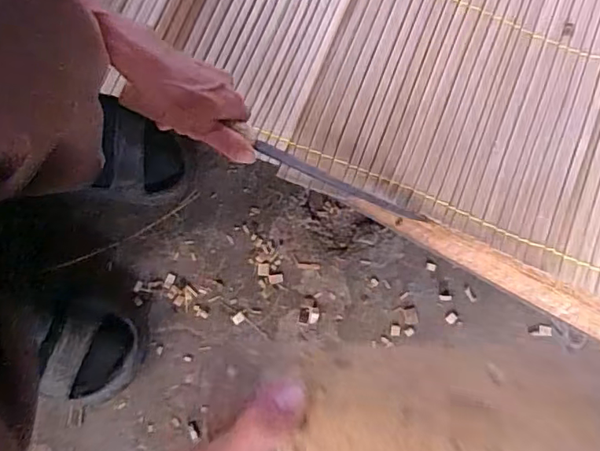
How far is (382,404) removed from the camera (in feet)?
0.89

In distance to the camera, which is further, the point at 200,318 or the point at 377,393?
the point at 200,318

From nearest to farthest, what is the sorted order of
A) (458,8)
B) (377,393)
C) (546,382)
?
(546,382) → (377,393) → (458,8)

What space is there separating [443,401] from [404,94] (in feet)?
1.30

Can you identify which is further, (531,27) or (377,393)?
(531,27)

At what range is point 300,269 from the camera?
0.60 metres

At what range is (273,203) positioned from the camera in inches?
23.76

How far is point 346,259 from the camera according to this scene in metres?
0.61

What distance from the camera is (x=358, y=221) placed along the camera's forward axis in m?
0.62

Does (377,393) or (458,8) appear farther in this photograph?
(458,8)

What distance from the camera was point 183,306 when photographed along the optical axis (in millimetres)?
595

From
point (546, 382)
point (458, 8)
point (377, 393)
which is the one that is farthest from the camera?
point (458, 8)

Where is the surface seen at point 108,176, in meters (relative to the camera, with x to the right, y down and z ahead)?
(-0.208, -0.055, 0.564)

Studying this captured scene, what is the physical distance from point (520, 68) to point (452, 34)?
0.279 feet

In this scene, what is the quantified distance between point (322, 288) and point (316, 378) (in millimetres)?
309

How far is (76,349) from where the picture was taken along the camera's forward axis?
0.56 metres

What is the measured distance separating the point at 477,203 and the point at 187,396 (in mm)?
371

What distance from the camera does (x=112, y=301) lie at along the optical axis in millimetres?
572

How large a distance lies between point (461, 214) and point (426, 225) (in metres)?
0.04

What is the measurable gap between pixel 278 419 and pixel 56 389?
1.193 feet

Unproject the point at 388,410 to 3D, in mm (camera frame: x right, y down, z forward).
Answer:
(41, 85, 268)

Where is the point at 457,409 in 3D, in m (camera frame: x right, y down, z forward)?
(0.069, 0.078, 0.250)

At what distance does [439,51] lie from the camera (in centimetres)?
57.8
